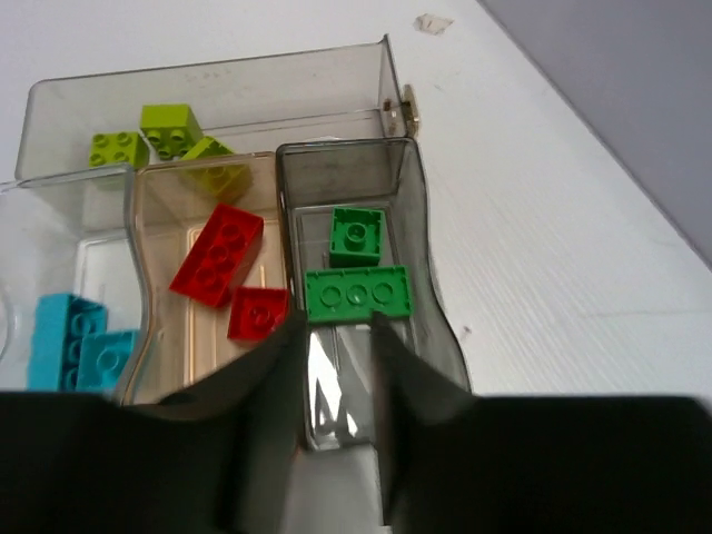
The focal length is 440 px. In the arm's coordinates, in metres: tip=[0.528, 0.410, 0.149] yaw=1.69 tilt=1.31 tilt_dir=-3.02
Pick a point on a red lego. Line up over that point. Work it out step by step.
Red lego: pixel (218, 261)
Where the gripper would land: (340, 385)
Error right in the picture: about -0.076 m
Error up in the picture: about 0.070 m
Picture right, in the arm's axes = (cos(yaw), sin(yaw)) = (cos(1.69), sin(1.69)) = (-0.119, 0.993)
Picture up, in the arm's axes = (-sin(yaw), cos(yaw)) = (-0.993, -0.119)
Move = error right * picture right + error up * picture up = -0.076 * (-0.119, 0.993) + 0.070 * (-0.993, -0.119) = (-0.060, -0.084) m
New position = tip + move = (0.528, 0.410) + (-0.060, -0.084) = (0.468, 0.326) m
Distance to move = sqrt((-0.060)^2 + (-0.084)^2) = 0.103 m
Lined up before the move (within 0.02 m)? 0.103 >= 0.02, so no
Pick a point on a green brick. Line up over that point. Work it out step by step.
Green brick: pixel (339, 295)
Where the gripper would land: (340, 385)
Error right in the picture: about -0.001 m
Error up in the picture: about 0.051 m
Picture right, in the arm's axes = (cos(yaw), sin(yaw)) = (cos(1.69), sin(1.69)) = (-0.119, 0.993)
Picture up, in the arm's axes = (-sin(yaw), cos(yaw)) = (-0.993, -0.119)
Move = error right * picture right + error up * picture up = -0.001 * (-0.119, 0.993) + 0.051 * (-0.993, -0.119) = (-0.051, -0.007) m
New position = tip + move = (0.528, 0.410) + (-0.051, -0.007) = (0.477, 0.403) m
Distance to move = sqrt((-0.051)^2 + (-0.007)^2) = 0.051 m
Lined up before the move (within 0.02 m)? 0.051 >= 0.02, so no
